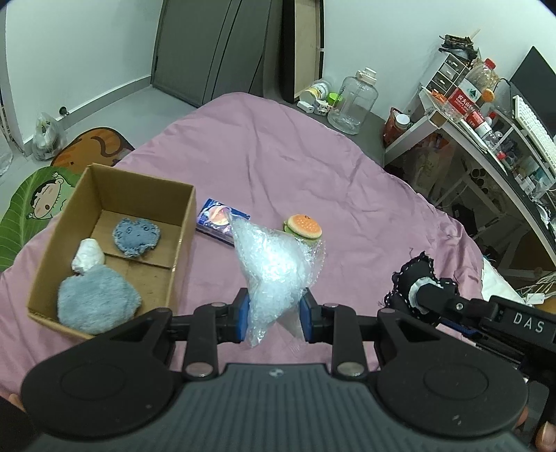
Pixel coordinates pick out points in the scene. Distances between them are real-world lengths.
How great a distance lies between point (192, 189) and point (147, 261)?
11.5 cm

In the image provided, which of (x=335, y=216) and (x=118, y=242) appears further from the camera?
(x=335, y=216)

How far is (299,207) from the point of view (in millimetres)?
465

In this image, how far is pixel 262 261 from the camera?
0.469 feet

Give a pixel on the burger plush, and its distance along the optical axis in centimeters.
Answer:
(303, 226), 41.1 centimeters

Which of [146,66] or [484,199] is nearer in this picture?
[484,199]

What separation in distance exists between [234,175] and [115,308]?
1.025ft

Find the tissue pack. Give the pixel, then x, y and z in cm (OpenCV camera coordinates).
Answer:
(217, 223), at (-8.3, -1.2, 37.0)

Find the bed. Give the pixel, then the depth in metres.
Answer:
(264,146), 0.523 metres

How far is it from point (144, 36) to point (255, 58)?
2.324 ft

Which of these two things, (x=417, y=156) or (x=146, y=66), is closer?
(x=417, y=156)

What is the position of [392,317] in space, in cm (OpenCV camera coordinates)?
(4.4, 3.3, 8.7)

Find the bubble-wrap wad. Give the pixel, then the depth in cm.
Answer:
(275,264), 14.3 cm

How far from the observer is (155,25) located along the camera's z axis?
3.340ft

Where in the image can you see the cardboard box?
(181, 223)

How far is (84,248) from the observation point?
0.852 feet

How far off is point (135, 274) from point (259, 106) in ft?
1.65

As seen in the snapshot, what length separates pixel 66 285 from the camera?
0.20 metres

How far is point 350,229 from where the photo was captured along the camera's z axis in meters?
0.47

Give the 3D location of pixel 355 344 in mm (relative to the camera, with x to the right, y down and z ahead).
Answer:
(25, 35, 72)

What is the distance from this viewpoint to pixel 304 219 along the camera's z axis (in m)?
0.42

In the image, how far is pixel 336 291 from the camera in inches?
15.14
